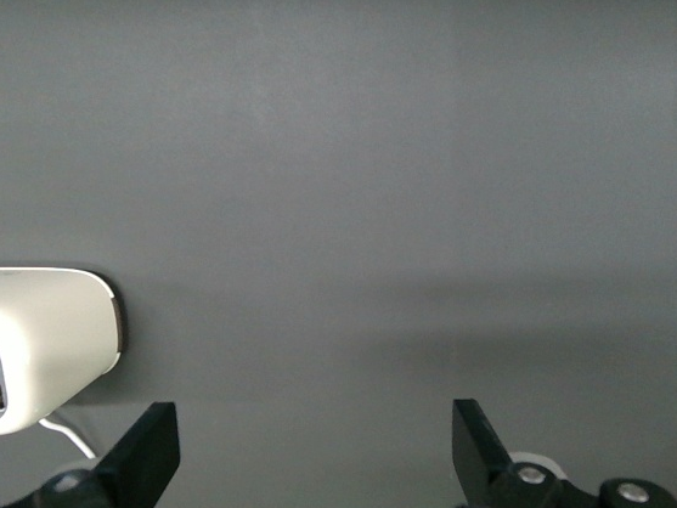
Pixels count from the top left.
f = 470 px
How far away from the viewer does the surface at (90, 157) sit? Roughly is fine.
55 centimeters.
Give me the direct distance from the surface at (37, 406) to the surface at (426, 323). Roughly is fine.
41 centimeters.
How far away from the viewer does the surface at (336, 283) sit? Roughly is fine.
56 centimeters.
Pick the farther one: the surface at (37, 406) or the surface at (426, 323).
The surface at (426, 323).
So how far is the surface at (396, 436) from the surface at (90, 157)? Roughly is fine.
50 centimeters.
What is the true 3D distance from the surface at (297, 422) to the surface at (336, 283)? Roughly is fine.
19 centimeters.
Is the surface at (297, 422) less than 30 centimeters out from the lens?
No.
